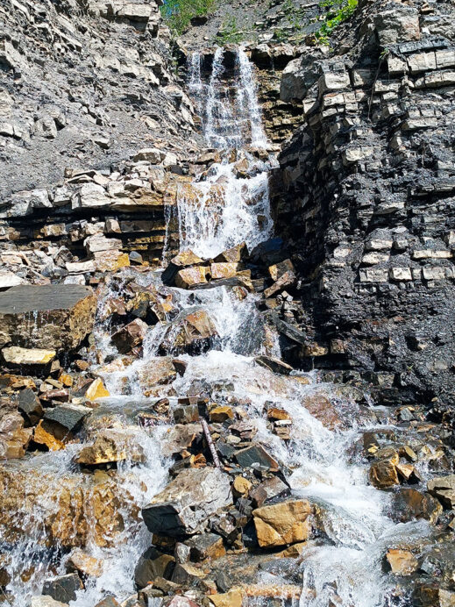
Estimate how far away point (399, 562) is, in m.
4.184
